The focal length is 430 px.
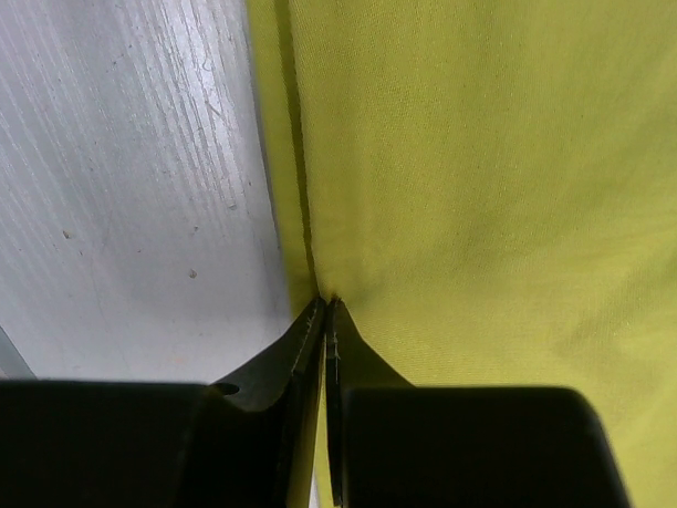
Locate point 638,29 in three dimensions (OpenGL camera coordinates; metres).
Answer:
(0.077, 0.058, -0.110)

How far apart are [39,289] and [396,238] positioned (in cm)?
11.7

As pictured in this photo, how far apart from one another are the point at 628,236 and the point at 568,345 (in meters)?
0.050

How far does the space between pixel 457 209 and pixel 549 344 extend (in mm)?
79

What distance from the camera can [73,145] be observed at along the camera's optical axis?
11.7 cm

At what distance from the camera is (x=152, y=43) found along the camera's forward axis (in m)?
0.105

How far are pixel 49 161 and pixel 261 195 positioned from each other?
5.8cm

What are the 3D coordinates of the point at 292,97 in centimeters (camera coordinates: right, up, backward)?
(-1.2, 4.1, -11.4)

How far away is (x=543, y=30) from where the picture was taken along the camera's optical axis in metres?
0.108

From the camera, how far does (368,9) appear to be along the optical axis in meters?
0.103

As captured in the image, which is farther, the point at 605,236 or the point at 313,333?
the point at 605,236

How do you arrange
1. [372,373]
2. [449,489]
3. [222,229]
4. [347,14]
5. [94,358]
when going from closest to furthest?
[449,489], [372,373], [347,14], [222,229], [94,358]

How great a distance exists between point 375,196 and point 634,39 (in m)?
0.079

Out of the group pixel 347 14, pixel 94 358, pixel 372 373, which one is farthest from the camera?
pixel 94 358

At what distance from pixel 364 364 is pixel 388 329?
74 millimetres

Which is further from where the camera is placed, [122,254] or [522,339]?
[522,339]

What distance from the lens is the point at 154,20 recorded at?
102 millimetres

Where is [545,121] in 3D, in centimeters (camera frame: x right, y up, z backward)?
(5.9, 3.8, -12.2)

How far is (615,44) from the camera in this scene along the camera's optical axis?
11.2 cm

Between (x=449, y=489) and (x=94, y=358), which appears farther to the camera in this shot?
(x=94, y=358)

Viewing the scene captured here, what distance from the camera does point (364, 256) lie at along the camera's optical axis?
14.1 cm

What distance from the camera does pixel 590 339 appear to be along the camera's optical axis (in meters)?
0.169

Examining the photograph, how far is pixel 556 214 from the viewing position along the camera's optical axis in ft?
0.457
